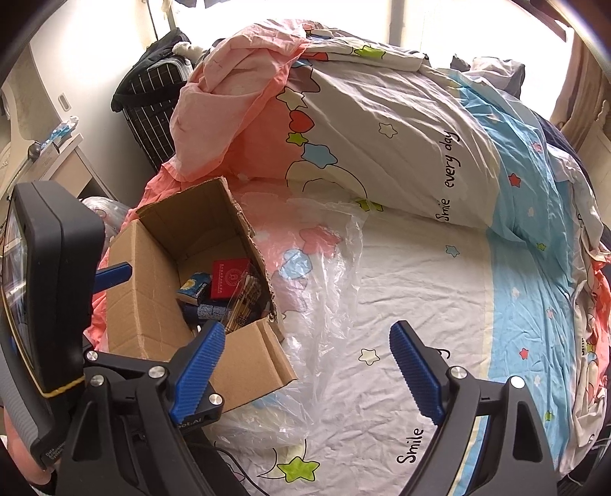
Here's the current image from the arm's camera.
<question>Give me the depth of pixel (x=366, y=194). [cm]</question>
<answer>46.3 cm</answer>
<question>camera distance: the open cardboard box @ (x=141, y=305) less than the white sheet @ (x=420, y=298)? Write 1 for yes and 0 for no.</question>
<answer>1</answer>
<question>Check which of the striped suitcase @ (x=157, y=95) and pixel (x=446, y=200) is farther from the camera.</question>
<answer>the striped suitcase @ (x=157, y=95)</answer>
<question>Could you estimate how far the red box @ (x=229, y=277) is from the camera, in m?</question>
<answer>0.373 m</answer>
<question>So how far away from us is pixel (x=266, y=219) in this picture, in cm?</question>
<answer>46.5 cm</answer>
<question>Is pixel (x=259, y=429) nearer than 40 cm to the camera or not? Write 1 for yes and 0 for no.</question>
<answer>1</answer>
